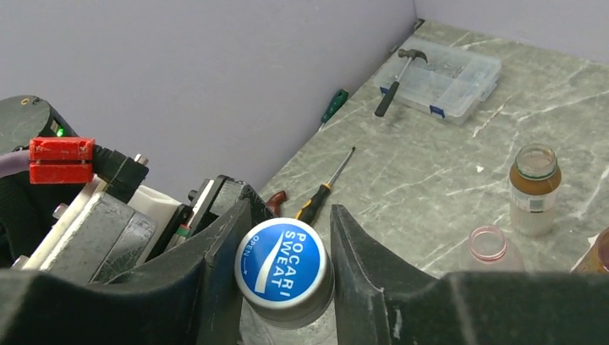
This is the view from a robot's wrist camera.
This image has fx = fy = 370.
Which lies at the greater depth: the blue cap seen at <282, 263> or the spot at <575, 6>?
The spot at <575, 6>
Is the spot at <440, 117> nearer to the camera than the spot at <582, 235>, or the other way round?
The spot at <582, 235>
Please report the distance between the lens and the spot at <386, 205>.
~63.6 cm
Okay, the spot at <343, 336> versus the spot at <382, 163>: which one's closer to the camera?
The spot at <343, 336>
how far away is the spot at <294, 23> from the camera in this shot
~67.4 cm
